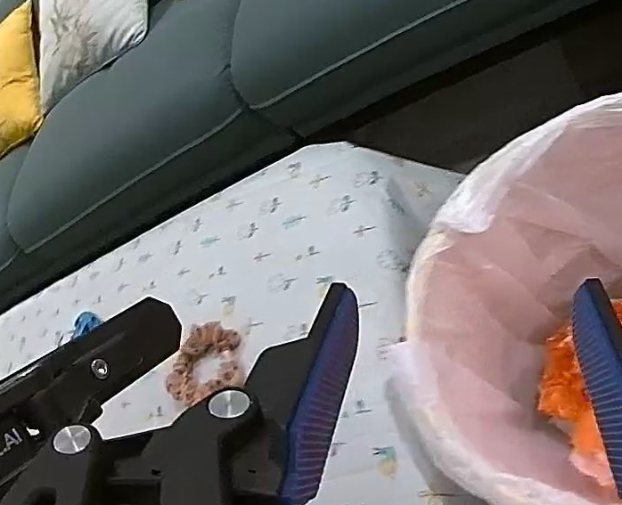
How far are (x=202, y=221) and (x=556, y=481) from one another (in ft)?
1.298

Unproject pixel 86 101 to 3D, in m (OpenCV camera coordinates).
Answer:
(-0.500, -0.294, 1.101)

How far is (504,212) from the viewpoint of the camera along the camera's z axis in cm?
32.9

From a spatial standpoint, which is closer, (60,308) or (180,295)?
(180,295)

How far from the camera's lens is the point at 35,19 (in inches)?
53.48

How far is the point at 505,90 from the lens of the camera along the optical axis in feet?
3.235

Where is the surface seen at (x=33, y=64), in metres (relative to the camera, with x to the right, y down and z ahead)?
(-0.795, -0.458, 1.326)

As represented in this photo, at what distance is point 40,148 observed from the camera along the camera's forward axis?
1.174 metres

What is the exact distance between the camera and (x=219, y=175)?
99.9 centimetres

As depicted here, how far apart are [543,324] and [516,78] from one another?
733 millimetres

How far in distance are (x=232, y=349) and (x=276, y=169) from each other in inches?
6.89

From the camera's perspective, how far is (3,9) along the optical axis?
4.558ft

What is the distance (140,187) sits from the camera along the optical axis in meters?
1.003

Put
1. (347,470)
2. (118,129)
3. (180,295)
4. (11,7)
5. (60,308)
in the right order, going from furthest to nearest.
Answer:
(11,7) > (118,129) > (60,308) > (180,295) > (347,470)

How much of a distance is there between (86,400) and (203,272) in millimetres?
366

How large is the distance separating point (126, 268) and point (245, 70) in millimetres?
413

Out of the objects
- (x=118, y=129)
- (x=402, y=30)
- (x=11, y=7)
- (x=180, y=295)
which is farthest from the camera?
(x=11, y=7)

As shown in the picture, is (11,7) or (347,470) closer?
(347,470)

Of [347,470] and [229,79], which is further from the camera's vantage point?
[229,79]

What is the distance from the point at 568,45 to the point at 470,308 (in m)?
0.842

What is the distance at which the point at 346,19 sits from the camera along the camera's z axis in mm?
758

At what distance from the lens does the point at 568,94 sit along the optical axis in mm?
896

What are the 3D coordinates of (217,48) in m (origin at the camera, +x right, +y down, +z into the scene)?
(-0.173, -0.338, 0.901)
